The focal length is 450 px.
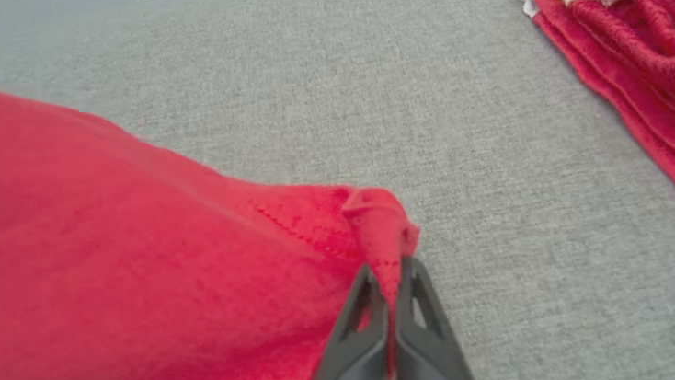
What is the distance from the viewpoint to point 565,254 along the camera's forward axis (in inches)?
4.89

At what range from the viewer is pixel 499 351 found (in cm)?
10.9

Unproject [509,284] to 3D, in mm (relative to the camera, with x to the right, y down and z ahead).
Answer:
(47, 26, 120)

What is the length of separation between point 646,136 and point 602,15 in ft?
0.185

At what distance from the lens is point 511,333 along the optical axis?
0.111 metres

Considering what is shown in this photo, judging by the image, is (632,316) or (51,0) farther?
(51,0)

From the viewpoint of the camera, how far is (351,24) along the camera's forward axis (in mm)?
232

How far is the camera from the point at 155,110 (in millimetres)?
200

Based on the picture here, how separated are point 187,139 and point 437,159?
0.316 ft

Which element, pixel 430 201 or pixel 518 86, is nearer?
pixel 430 201

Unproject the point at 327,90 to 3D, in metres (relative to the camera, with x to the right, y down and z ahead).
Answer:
(-0.004, -0.040, 0.193)

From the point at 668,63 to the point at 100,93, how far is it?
223mm

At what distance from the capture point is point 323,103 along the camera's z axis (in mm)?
187

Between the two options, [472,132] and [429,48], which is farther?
[429,48]

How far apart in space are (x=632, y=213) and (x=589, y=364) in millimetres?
52

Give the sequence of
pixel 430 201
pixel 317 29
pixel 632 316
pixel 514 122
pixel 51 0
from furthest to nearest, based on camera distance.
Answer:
pixel 51 0, pixel 317 29, pixel 514 122, pixel 430 201, pixel 632 316

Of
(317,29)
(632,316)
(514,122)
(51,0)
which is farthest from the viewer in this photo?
(51,0)

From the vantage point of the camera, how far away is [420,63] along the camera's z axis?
0.651 feet

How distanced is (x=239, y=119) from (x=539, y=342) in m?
0.136

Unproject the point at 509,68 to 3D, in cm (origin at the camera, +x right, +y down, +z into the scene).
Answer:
(7.1, -5.0, 18.7)

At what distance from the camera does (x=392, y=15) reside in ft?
0.767

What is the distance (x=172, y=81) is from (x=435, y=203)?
13.8cm

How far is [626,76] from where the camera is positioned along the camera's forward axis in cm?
16.4
